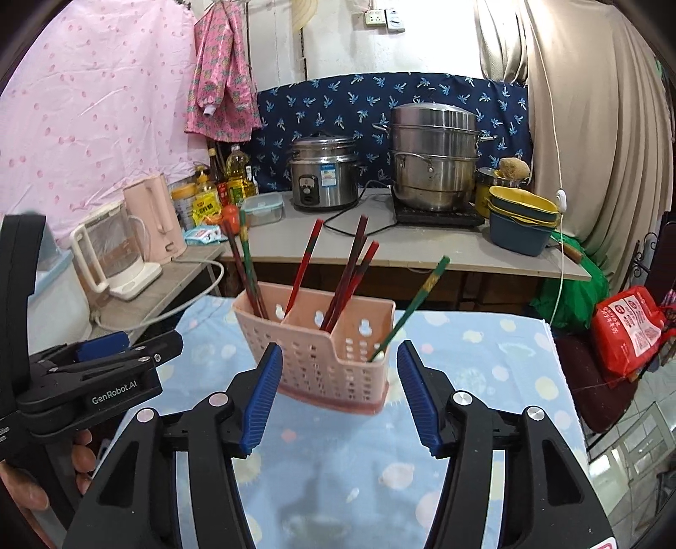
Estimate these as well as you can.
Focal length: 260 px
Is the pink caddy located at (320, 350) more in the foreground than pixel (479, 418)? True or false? False.
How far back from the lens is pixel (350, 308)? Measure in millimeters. 303 mm from the camera.
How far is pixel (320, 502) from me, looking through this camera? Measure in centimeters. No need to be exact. Depth: 22 cm.
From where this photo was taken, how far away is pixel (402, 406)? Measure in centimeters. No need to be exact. Maybe 32 cm.
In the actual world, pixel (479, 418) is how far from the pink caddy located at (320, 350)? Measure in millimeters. Estimated: 213 mm.
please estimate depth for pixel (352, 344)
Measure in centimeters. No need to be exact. The depth is 33 cm.
